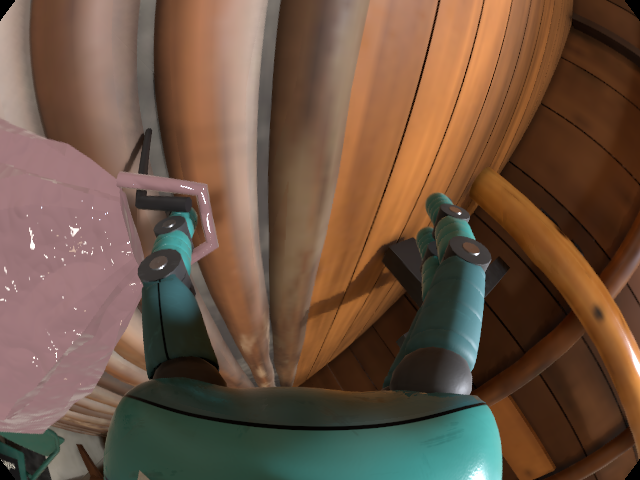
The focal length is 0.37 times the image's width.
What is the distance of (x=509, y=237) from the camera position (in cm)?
73.2

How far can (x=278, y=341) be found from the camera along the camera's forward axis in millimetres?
727

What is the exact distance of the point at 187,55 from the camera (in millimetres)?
139

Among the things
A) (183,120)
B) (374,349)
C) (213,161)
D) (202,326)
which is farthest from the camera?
(374,349)

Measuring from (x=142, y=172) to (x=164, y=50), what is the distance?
0.135 metres

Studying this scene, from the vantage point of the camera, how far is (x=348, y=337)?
1.183 m

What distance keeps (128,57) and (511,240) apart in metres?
1.146

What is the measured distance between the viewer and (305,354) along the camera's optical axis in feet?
3.331

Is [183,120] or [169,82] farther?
[183,120]

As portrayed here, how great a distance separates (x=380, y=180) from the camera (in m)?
0.413

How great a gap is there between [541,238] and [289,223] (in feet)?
2.328

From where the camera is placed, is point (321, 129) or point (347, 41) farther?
point (321, 129)

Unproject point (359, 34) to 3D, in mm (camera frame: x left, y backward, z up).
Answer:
(-45, -191, 234)

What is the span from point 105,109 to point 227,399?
251 mm

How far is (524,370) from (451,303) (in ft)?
3.252

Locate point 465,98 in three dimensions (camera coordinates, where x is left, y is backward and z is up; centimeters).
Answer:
(-30.3, -35.8, 29.5)

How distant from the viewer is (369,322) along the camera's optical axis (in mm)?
1172

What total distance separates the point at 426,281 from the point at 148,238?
12.13 inches

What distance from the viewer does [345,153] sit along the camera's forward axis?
12.98 inches

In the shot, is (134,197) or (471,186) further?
(471,186)

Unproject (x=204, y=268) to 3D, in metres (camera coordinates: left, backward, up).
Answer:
(0.192, -0.355, -0.047)

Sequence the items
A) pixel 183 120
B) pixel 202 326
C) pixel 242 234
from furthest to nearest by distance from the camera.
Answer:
pixel 242 234 > pixel 183 120 > pixel 202 326

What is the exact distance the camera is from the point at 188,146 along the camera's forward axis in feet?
0.669
